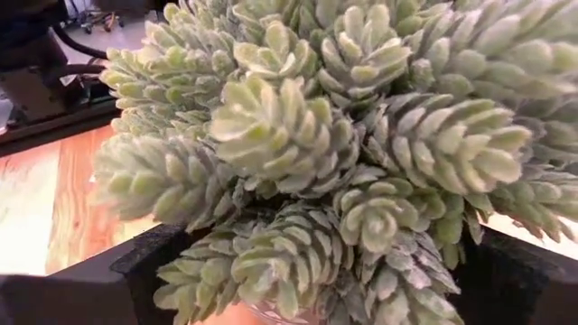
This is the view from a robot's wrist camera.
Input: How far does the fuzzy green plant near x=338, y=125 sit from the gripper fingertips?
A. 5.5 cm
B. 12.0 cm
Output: A
